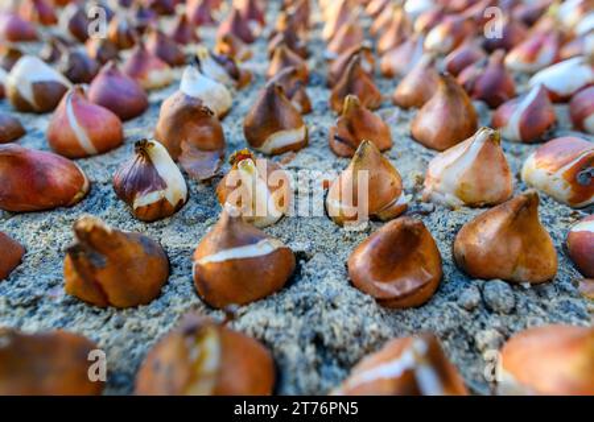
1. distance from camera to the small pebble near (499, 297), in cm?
25.8
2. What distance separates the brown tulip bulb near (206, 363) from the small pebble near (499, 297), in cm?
11.2
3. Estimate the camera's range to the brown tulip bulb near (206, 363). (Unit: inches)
8.4
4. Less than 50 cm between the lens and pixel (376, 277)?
yes
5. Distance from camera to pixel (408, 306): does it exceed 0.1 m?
yes
